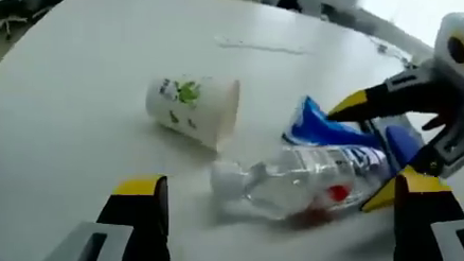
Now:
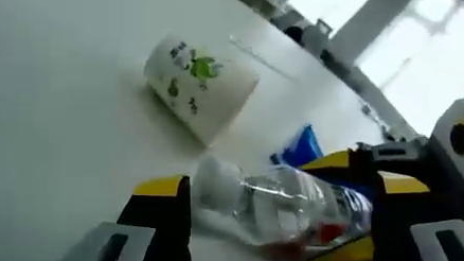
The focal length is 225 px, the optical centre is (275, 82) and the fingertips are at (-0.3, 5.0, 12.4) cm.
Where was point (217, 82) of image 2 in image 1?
[201, 100]
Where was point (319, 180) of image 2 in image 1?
[317, 149]
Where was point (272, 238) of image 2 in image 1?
[287, 211]
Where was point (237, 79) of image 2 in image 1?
[216, 91]
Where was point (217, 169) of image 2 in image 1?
[218, 170]
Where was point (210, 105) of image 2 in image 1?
[203, 120]
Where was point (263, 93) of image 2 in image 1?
[269, 80]
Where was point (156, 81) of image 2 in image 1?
[159, 116]
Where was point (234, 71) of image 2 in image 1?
[212, 86]
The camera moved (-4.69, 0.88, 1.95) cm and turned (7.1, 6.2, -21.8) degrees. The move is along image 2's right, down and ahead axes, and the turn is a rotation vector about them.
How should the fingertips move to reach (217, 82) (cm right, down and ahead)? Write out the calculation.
In image 1: (201, 100)
Lens distortion: small
With the camera's turn undone = (201, 100) rotated by (-7.1, -6.2, 21.8) degrees = (166, 94)
Parallax in x = 166 - 217 = -51 px
Pixels from centre = 166 - 275 = -109 px
Depth = (focal length * move right - pixels from centre * move ahead) / parallax = (225 * (-4.69) - (-109) * 1.95) / (-51) = (-1055.25 - (-212.55)) / (-51) = -842.7 / (-51) = 16.5 cm
Right of the camera = (x - centre x) * depth / focal length = (217 - 275) * 16.5 / 225 = -4.3 cm
Down from the camera = (y - centre y) * depth / focal length = (82 - 82) * 16.5 / 225 = 0.0 cm
Offset = (right, down, depth) - fingertips = (-4.3, 0.0, 16.5) - (-0.3, 5.0, 12.4) = (-4.0, -5.0, 4.1) cm
Is that point where the fingertips would close? no
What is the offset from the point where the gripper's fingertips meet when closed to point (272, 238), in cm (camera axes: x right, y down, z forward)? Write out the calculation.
In image 1: (287, 211)
Lens distortion: too large to triangulate
Estimated depth: about 13.0 cm
Right of the camera: about -0.2 cm
Down from the camera: about 10.8 cm
Offset = (right, down, depth) - fingertips = (-0.2, 10.8, 13.0) - (-0.3, 5.0, 12.4) = (0.1, 5.8, 0.6) cm
Is that point where the fingertips would close? no
